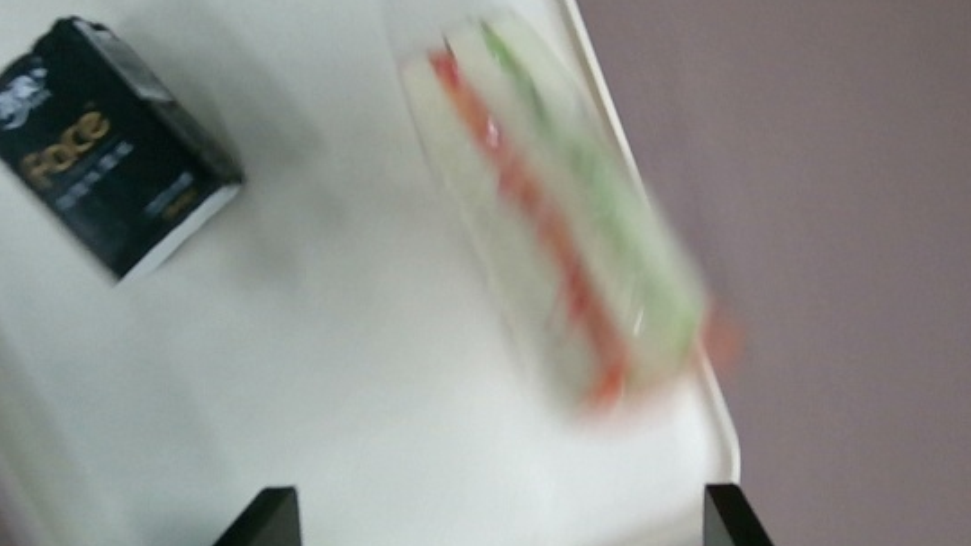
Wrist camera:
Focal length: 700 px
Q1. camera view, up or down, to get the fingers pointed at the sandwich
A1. Up.

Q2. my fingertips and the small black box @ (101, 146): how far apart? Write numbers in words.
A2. Eighteen centimetres.

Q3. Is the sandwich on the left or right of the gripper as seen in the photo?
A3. Right.

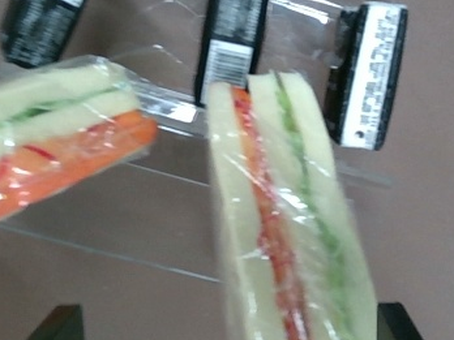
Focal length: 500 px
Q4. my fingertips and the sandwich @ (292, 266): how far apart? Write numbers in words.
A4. Four centimetres.

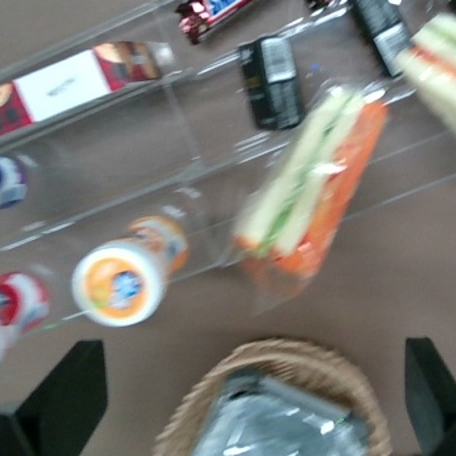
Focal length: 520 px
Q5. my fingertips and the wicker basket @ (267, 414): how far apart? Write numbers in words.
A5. Forty-two centimetres.

